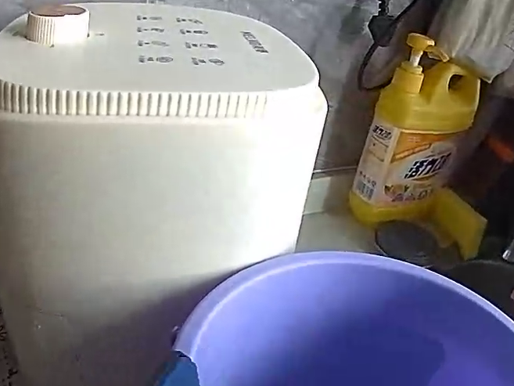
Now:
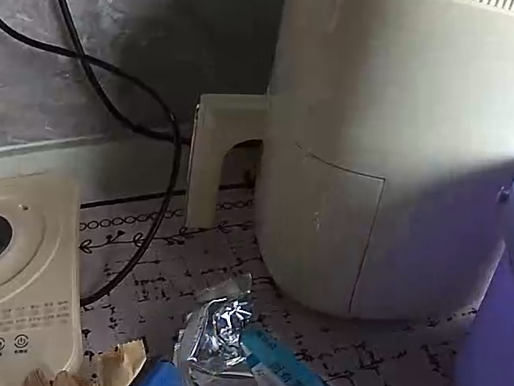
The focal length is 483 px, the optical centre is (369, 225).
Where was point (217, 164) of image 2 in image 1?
out of view
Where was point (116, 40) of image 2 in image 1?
out of view
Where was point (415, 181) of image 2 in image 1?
[99, 315]
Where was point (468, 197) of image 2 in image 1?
[168, 323]
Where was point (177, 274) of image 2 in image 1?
out of view
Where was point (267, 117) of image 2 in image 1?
out of view
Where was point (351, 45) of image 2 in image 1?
out of view
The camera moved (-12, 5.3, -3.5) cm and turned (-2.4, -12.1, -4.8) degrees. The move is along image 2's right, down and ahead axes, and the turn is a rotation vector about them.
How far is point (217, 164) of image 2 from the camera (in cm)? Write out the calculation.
In image 1: out of view, so can't triangulate
Depth by eye ~ 34.3 cm
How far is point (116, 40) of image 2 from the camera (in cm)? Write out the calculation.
In image 1: out of view, so can't triangulate
Depth by eye ~ 34.4 cm
